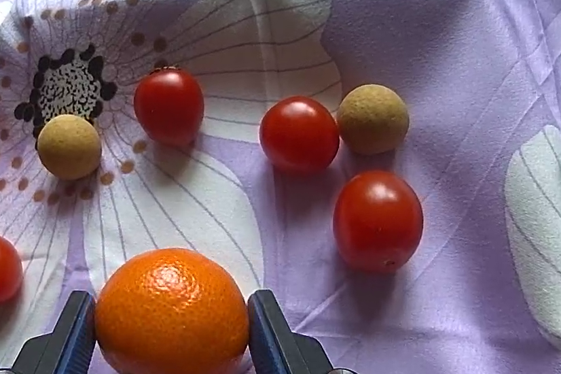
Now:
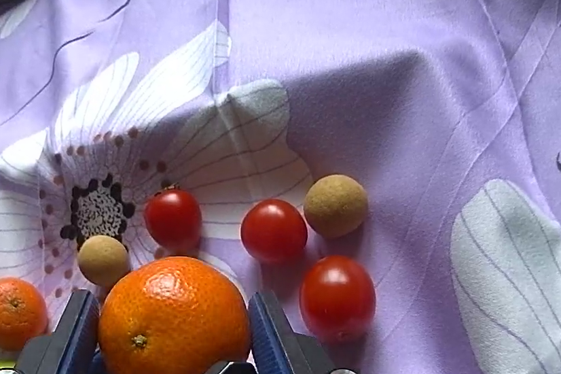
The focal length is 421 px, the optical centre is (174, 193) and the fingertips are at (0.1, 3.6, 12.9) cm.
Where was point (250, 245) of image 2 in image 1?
[270, 144]
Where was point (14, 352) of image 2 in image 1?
out of view
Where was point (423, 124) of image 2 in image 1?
[475, 56]
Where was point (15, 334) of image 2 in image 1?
out of view
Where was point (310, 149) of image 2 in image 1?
[346, 54]
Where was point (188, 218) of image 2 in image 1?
[189, 109]
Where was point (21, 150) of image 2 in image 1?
out of view
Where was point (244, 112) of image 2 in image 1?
out of view
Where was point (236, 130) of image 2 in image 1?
[263, 16]
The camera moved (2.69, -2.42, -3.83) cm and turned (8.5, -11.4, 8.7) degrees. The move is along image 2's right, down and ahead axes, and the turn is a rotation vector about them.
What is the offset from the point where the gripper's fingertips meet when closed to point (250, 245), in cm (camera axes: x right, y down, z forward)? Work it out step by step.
In image 1: (270, 144)
Lens distortion: small
Corrected for the turn = (270, 144) rotated by (-8.5, 11.4, -8.7) degrees = (358, 184)
Disparity in x = 358 - 250 = 108 px
Pixels from centre = 358 - 174 = 184 px
Depth = (focal length * move right - pixels from centre * move ahead) / disparity = (421 * 2.69 - 184 * (-3.83)) / 108 = (1132.49 - (-704.72)) / 108 = 1837.21 / 108 = 17.0 cm
Right of the camera = (x - centre x) * depth / focal length = (250 - 174) * 17.0 / 421 = 3.1 cm
Down from the camera = (y - centre y) * depth / focal length = (245 - 193) * 17.0 / 421 = 2.1 cm
Offset = (right, down, depth) - fingertips = (3.1, 2.1, 17.0) - (0.1, 3.6, 12.9) = (3.0, -1.5, 4.1) cm
Between the fingers? no
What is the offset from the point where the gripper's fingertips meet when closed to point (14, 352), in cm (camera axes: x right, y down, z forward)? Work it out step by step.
In image 1: out of view, so can't triangulate
Depth: about 21.6 cm
Right of the camera: about -9.2 cm
Down from the camera: about 9.1 cm
Offset = (right, down, depth) - fingertips = (-9.2, 9.1, 21.6) - (0.1, 3.6, 12.9) = (-9.3, 5.5, 8.7) cm
Between the fingers? no
